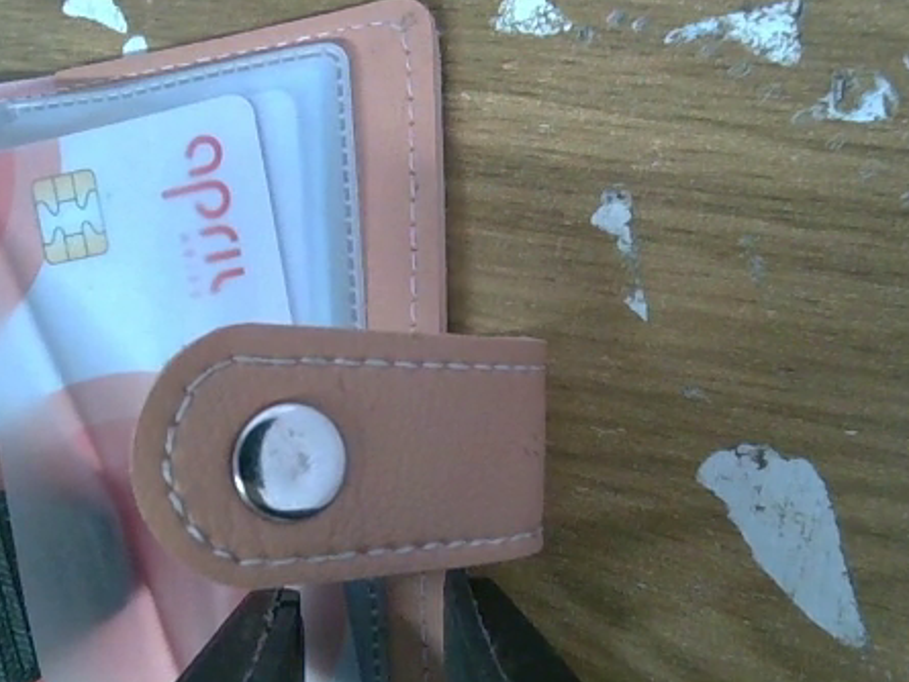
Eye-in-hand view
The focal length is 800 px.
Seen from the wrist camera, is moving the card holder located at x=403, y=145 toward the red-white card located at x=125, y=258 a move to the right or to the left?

left

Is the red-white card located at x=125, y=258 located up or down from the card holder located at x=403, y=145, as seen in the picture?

down

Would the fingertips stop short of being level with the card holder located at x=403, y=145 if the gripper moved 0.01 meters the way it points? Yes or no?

yes

